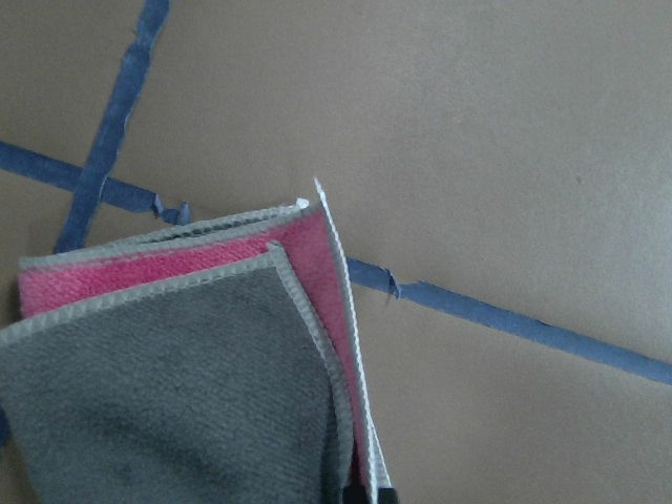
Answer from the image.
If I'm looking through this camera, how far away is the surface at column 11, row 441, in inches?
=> around 7.1 inches
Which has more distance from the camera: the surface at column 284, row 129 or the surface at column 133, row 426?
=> the surface at column 284, row 129
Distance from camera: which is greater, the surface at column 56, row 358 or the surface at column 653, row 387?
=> the surface at column 653, row 387
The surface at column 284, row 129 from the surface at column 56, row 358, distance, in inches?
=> around 4.9 inches
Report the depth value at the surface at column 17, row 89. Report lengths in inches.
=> around 7.4 inches
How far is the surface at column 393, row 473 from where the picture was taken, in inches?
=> around 8.6 inches
